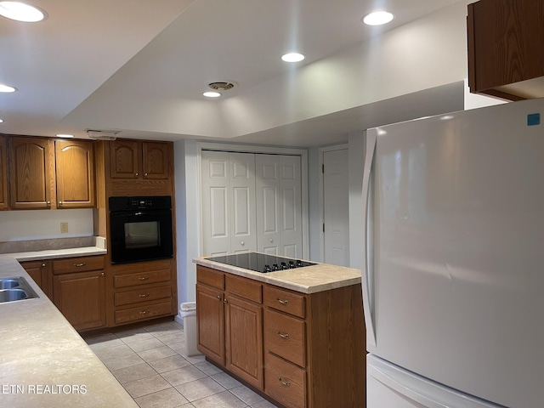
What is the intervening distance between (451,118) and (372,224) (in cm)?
47

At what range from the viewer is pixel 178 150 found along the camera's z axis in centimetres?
453

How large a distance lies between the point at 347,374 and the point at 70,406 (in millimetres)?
1809

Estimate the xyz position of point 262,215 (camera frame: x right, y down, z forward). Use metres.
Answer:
(-0.12, 0.14, 5.03)

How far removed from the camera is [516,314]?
1122 mm

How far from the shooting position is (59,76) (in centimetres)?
207

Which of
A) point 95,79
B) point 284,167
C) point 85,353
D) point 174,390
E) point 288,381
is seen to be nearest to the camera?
point 85,353

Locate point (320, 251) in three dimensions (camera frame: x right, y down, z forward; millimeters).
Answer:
(614, 603, 5246)

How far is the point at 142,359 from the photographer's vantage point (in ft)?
12.0

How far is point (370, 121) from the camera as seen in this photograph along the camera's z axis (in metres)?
3.35

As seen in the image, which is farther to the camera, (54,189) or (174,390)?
(54,189)

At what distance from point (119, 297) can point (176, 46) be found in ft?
9.54

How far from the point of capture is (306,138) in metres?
4.39

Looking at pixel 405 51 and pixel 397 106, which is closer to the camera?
pixel 405 51

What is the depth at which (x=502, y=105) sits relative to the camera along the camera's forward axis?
1.15 m

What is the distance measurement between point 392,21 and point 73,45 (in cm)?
160

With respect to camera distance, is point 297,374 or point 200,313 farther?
point 200,313

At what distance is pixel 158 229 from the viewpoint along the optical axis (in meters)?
4.56

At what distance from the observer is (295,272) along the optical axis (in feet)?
9.09

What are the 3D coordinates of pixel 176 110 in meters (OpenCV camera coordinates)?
(-0.93, -0.91, 3.97)

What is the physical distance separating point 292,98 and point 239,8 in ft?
4.19

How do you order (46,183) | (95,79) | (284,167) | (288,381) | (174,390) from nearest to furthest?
(95,79) < (288,381) < (174,390) < (46,183) < (284,167)

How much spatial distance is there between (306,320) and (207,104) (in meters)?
2.58
